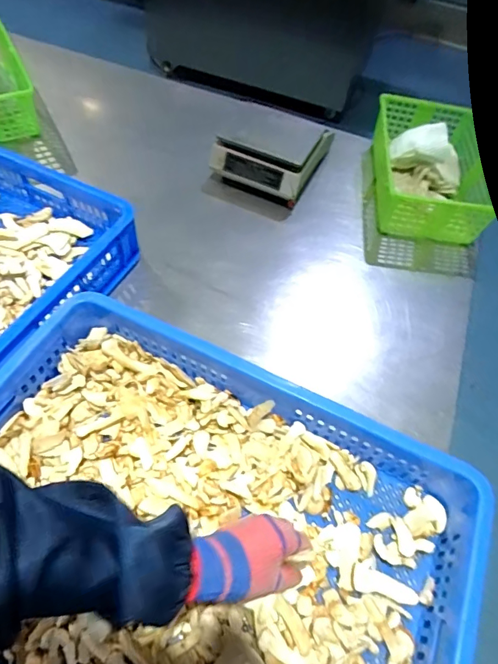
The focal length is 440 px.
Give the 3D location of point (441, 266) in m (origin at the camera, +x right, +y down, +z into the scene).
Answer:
(0.363, -0.124, 0.820)

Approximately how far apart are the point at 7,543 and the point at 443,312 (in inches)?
28.40

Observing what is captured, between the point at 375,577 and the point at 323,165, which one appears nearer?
the point at 375,577

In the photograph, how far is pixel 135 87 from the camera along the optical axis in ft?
3.363

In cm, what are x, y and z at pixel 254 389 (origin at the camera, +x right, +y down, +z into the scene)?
(0.7, 8.0, 60.8)

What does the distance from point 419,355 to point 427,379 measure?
0.046m

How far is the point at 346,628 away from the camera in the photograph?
0.479 meters

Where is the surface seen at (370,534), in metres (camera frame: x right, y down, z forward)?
(0.152, 0.253, 0.545)

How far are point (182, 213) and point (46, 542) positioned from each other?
0.636m

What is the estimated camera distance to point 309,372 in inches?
27.45

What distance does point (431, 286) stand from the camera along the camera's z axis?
31.49 inches

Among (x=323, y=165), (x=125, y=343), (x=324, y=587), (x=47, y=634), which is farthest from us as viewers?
(x=323, y=165)

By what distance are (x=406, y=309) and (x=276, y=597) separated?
0.513 meters

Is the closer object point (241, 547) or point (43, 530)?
point (43, 530)

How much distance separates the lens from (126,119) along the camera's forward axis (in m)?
1.047

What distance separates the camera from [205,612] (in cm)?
48.3

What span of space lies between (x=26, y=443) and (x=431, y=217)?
76.5cm

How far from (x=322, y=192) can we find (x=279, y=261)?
20.7 cm

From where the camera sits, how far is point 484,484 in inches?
19.67

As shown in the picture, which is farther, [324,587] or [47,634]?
[324,587]

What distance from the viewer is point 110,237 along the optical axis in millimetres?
664

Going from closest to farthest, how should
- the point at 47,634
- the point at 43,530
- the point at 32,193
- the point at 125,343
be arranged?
1. the point at 43,530
2. the point at 47,634
3. the point at 125,343
4. the point at 32,193

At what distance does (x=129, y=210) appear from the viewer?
69.8 centimetres
